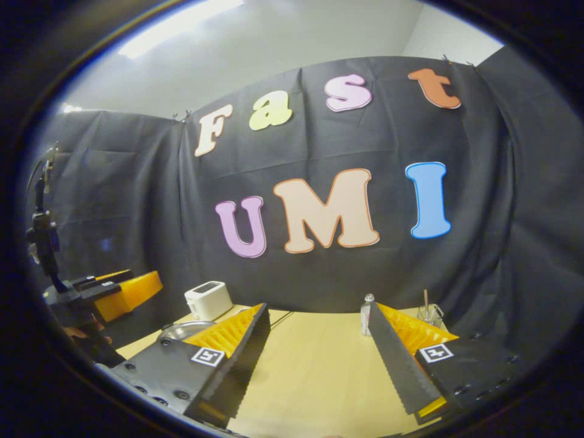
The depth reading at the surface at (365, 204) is 56.1cm.
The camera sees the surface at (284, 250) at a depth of 68.5cm.
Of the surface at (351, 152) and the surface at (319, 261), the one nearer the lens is the surface at (351, 152).
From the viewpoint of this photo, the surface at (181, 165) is 74.9cm away.
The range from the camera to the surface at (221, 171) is 71.4cm.
